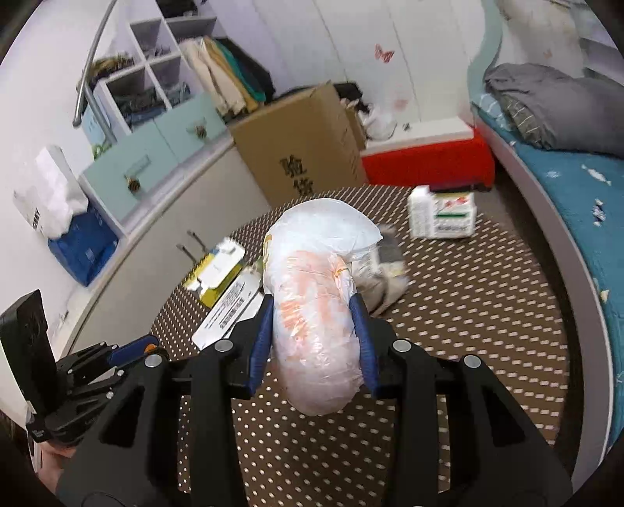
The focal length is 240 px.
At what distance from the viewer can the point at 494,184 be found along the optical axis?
1182 mm

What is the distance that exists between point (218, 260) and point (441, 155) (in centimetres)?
125.7

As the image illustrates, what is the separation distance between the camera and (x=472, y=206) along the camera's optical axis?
0.213 metres

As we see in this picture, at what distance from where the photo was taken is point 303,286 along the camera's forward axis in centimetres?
10.7

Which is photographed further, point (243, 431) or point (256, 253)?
point (256, 253)

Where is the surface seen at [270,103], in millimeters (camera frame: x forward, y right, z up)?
(1174, -239, 762)

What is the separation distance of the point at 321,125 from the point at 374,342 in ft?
3.051

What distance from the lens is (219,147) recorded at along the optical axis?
1.017 metres

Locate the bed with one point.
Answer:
(577,202)

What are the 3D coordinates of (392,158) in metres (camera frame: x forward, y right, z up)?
(1.224, 0.437, 0.448)

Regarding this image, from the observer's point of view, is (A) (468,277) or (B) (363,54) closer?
(A) (468,277)

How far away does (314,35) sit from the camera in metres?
1.085

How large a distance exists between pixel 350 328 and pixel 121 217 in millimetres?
873

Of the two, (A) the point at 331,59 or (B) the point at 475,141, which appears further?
(A) the point at 331,59

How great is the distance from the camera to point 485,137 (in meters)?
1.060

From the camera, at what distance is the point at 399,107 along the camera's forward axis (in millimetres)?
1313

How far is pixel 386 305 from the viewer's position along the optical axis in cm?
21.0

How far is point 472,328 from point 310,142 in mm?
920

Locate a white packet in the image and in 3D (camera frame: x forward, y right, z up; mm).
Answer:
(442, 213), at (239, 143, 30)
